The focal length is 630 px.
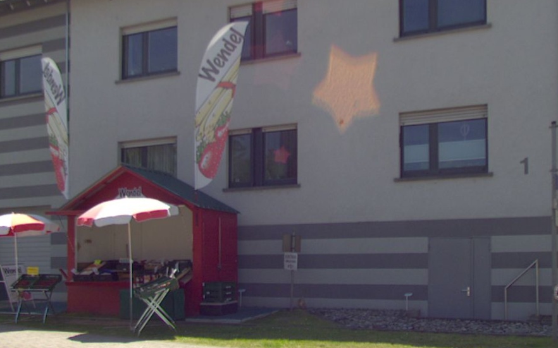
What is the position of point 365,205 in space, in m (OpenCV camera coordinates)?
(1.75, 0.63, 12.77)

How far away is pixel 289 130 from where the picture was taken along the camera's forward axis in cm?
1386

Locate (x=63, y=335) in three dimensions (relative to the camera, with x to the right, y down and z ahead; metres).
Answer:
(-3.63, 2.64, 10.40)

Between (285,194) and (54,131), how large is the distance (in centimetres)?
534

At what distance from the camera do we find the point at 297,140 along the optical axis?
52.6ft

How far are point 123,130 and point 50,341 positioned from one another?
6872 mm

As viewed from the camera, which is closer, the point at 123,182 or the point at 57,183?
the point at 123,182

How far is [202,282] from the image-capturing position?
1197 centimetres

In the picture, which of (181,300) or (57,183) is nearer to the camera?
(181,300)

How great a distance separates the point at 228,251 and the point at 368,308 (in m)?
3.08

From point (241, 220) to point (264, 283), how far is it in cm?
145

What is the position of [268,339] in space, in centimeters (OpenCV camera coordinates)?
(-16, 241, 927)

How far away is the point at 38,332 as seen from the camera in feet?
36.0

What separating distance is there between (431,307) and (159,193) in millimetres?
5738

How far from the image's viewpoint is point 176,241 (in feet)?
46.0

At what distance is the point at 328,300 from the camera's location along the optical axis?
1278 cm

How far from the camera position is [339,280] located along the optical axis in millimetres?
12744

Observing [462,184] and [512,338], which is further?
[462,184]

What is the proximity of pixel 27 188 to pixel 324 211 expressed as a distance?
8.39 m

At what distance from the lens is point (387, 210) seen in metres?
12.6

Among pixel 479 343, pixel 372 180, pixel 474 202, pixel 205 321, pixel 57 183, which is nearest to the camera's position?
pixel 479 343

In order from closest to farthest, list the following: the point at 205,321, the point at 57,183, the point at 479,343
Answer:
the point at 479,343
the point at 205,321
the point at 57,183

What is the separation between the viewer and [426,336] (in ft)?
29.0
